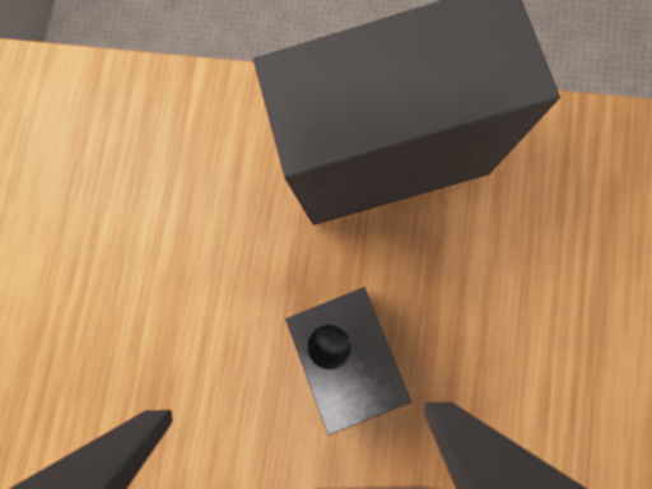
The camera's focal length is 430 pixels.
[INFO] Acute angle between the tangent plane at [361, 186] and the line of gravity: 0°
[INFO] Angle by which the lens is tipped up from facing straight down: 10°
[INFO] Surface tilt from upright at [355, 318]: 90°
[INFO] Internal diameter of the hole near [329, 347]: 22 mm
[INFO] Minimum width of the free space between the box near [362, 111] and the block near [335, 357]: 46 mm
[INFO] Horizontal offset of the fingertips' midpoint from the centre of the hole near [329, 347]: 7 mm
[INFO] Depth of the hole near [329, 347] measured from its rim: 25 mm
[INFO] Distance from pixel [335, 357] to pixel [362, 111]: 134 mm
